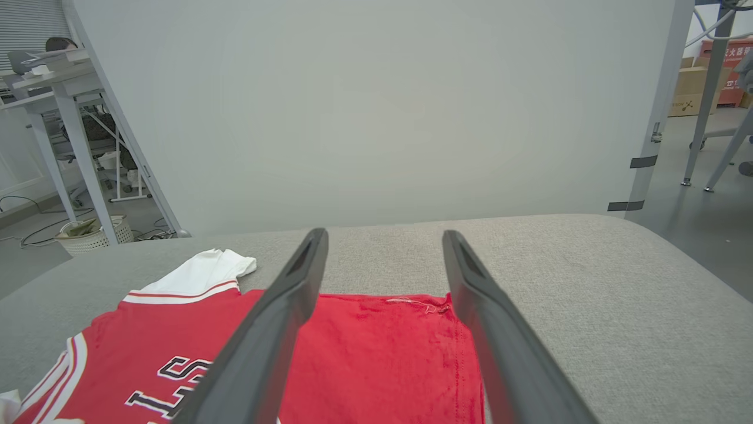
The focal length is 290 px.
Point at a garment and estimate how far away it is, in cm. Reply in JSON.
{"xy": [385, 365], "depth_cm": 24.6}
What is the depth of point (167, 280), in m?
0.40
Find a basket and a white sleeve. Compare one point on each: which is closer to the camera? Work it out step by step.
Basket: pixel (77, 245), depth ≈ 128.7 cm
White sleeve: pixel (215, 267), depth ≈ 40.4 cm
Depths: 40.4 < 128.7
Closer: white sleeve
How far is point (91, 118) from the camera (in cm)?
206.3
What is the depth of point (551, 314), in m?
0.27
